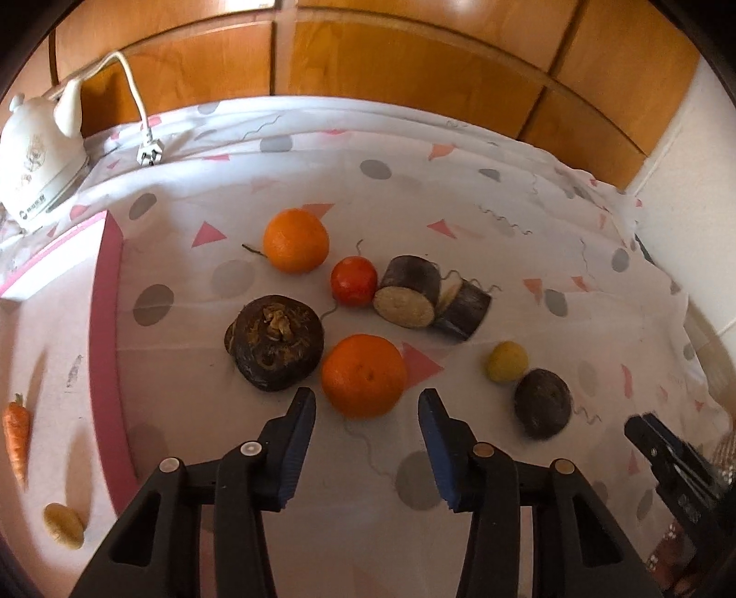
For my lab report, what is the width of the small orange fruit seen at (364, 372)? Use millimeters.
38 millimeters
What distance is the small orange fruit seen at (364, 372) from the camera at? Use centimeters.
11.5 centimeters
